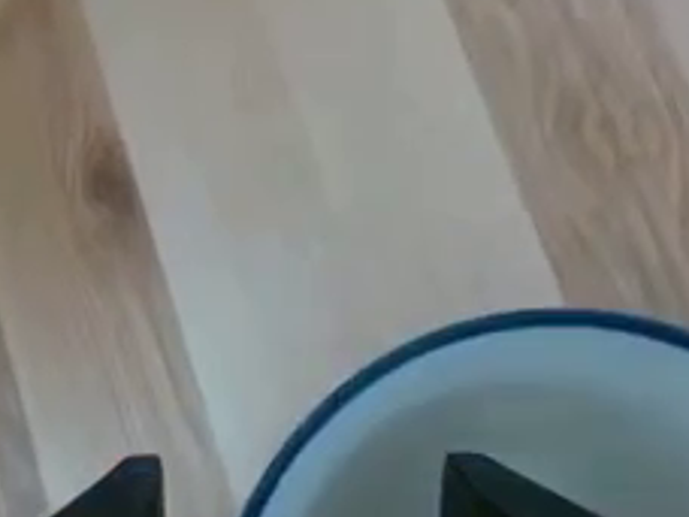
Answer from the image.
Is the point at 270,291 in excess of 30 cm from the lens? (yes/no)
No.
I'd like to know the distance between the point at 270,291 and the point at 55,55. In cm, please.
Just about 9.1 cm.
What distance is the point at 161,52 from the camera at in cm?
Close to 28.0 cm.
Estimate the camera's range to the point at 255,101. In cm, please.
Approximately 27.5 cm.
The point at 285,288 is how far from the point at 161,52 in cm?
Somewhere around 7.9 cm.
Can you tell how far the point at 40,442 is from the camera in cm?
Looks like 24.1 cm.
